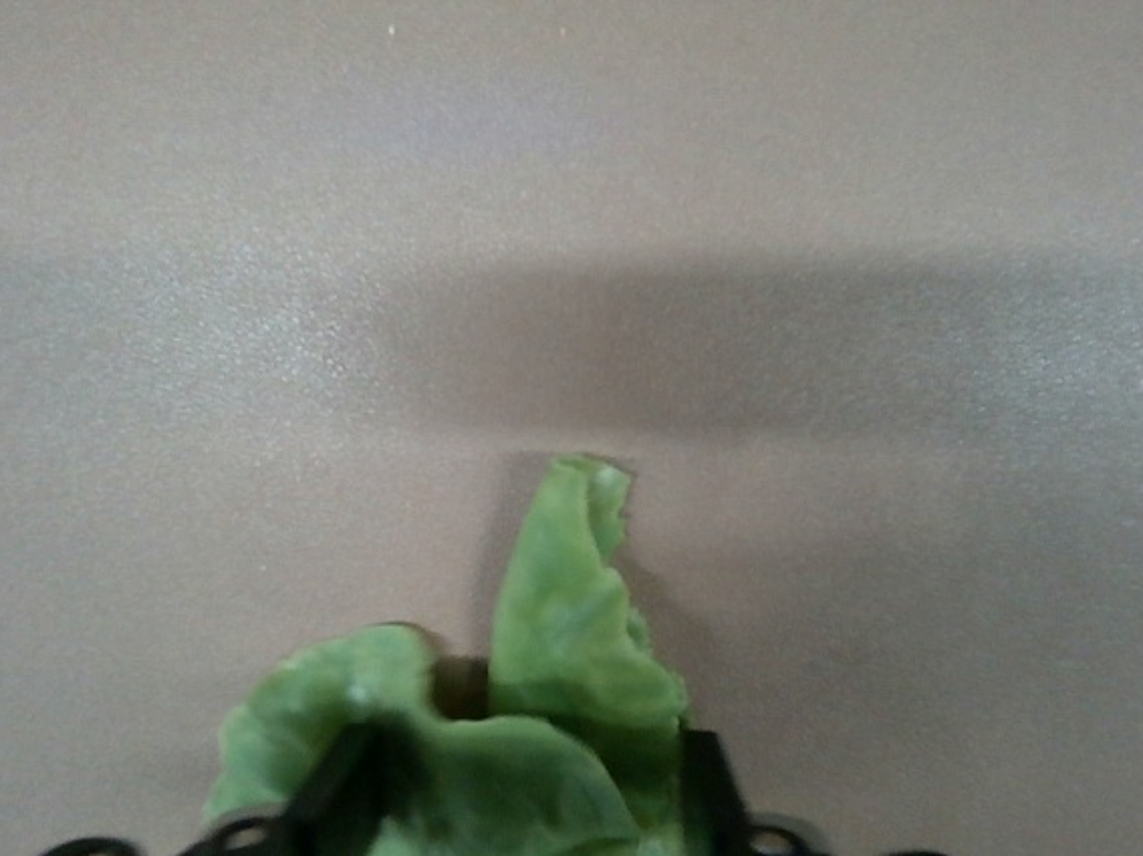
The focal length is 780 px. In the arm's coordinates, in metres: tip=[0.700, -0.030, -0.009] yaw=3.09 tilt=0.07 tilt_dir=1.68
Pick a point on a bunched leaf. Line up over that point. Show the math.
Bunched leaf: pixel (533, 705)
Spot straight below the gripper: (529, 787)
Gap right in the image ~ 0.003 m
Gap up in the image ~ 0.027 m
Image right, in the arm's axes = (cos(yaw), sin(yaw)) = (cos(3.09), sin(3.09)) = (-0.999, 0.052)
Image up, in the arm's axes = (-sin(yaw), cos(yaw)) = (-0.052, -0.999)
Move = gap right * image right + gap up * image up = 0.003 * (-0.999, 0.052) + 0.027 * (-0.052, -0.999) = (-0.004, -0.027) m
Target = tip + move = (0.700, -0.030) + (-0.004, -0.027) = (0.696, -0.057) m
Distance to move = sqrt((-0.004)**2 + (-0.027)**2) = 0.027 m
Lined up before the move (within 0.02 m)? 0.027 >= 0.02, so no
